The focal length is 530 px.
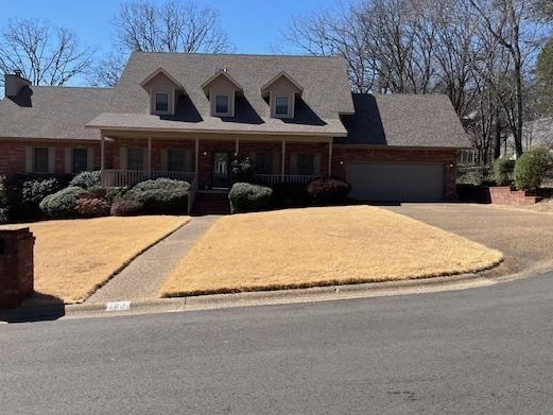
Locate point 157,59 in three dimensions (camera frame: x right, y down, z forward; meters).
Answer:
(-6.76, -8.37, 29.82)

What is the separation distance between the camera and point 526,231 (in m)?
13.2

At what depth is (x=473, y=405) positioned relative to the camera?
3913 millimetres

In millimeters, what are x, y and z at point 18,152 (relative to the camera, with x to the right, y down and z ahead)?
(-13388, -2869, 26860)

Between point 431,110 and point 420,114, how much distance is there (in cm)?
76

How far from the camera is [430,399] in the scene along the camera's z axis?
404cm

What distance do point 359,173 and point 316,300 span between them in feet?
65.4

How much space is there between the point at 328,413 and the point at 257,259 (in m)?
6.37

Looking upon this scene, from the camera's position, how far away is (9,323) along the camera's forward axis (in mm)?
6950

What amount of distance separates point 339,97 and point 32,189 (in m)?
15.9

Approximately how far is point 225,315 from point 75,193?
1793 cm

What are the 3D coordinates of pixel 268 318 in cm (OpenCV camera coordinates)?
(-11, 142, 666)

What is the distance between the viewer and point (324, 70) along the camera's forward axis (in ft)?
98.1

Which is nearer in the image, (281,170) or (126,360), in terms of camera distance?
(126,360)

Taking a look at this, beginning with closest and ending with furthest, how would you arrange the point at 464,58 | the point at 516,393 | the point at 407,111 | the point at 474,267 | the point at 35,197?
the point at 516,393, the point at 474,267, the point at 35,197, the point at 407,111, the point at 464,58

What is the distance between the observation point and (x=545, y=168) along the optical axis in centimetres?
2210

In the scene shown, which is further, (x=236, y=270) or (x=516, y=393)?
(x=236, y=270)

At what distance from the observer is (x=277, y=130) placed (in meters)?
24.3

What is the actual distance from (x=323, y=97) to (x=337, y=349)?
2367 centimetres

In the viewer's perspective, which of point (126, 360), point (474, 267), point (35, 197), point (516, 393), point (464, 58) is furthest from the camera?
point (464, 58)

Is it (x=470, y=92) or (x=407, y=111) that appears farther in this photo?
(x=470, y=92)

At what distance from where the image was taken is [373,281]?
855cm

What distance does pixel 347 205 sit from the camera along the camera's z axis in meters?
23.2
